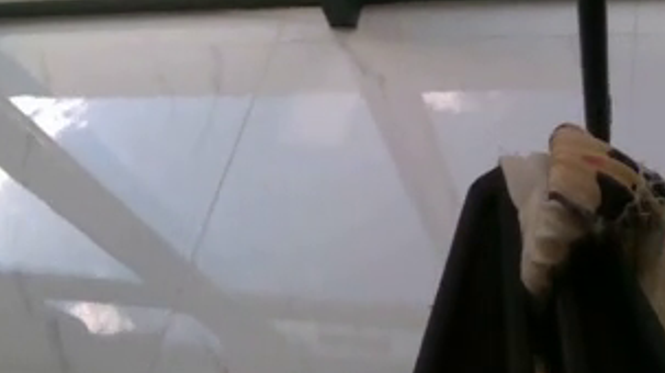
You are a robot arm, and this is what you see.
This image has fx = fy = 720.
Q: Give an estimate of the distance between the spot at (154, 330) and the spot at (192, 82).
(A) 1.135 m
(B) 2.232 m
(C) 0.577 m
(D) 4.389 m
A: C
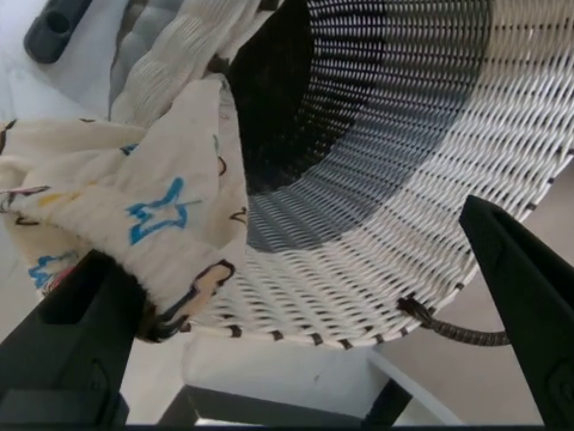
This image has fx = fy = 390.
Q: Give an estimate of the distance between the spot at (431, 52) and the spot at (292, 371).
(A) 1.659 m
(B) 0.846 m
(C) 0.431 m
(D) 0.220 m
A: B
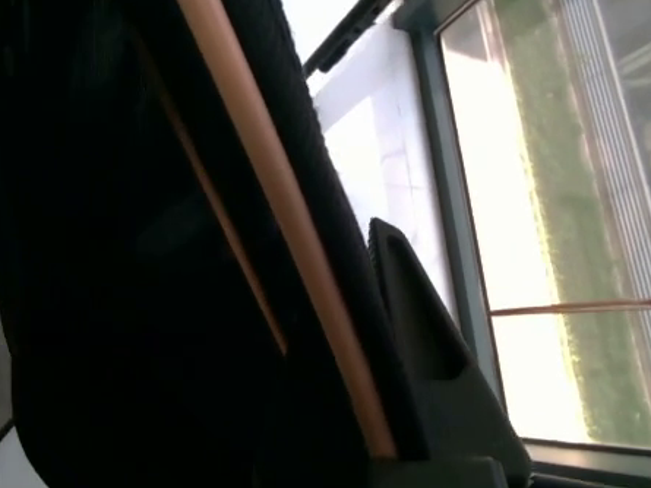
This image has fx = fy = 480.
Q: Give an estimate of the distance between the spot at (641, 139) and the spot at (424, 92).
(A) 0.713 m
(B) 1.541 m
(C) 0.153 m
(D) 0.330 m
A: A
